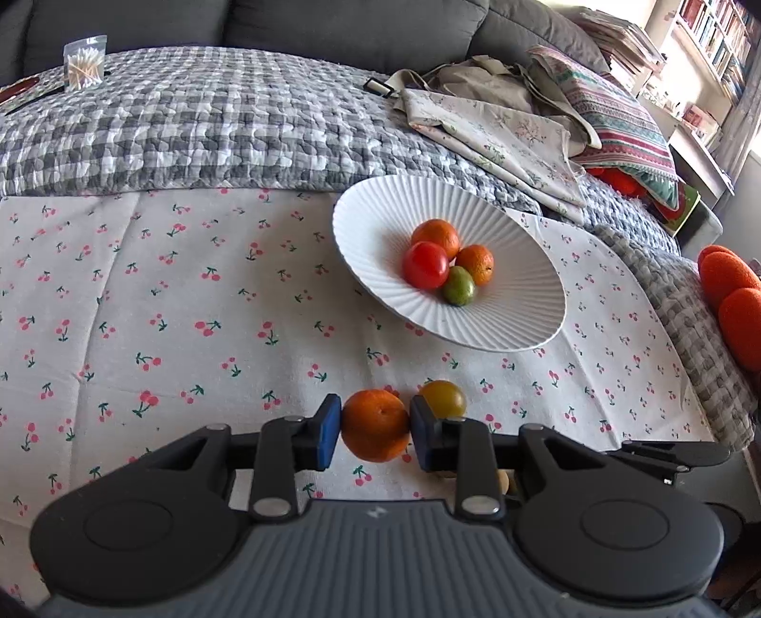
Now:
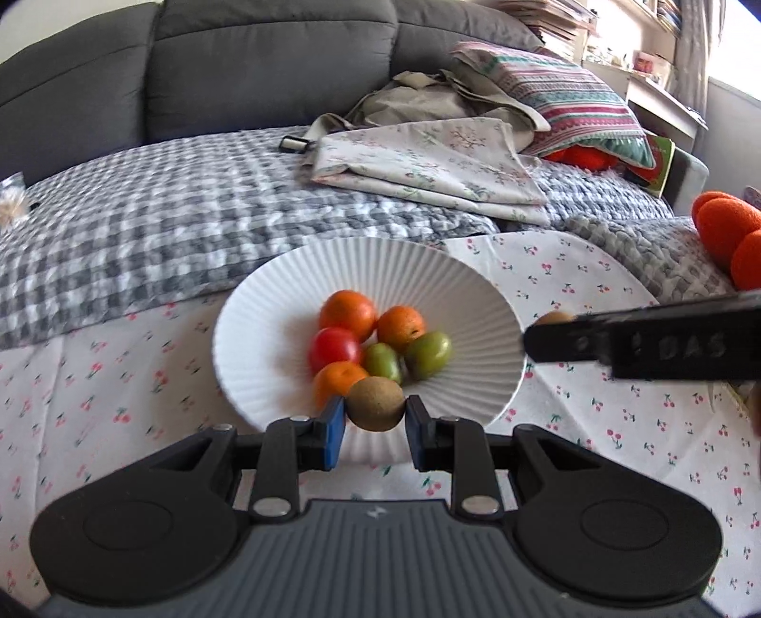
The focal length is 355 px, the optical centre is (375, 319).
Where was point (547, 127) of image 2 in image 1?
[599, 146]
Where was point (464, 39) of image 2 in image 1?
[542, 43]
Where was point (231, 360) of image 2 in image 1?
[346, 244]
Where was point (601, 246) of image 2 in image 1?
[620, 256]
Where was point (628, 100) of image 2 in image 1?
[669, 144]
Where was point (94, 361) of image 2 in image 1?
[177, 222]
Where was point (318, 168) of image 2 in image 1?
[414, 116]
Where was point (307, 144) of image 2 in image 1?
[390, 91]
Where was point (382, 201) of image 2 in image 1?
[460, 160]
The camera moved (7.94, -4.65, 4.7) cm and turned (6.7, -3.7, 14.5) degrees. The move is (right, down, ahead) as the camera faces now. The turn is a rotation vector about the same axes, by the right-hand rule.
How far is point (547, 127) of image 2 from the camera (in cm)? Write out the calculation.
Match in image 1: (599, 146)
Lens distortion: too large to triangulate
Depth by eye ~ 47.6 cm
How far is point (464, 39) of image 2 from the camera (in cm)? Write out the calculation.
Match in image 1: (542, 43)
Lens distortion: too large to triangulate
Depth by eye ~ 71.8 cm
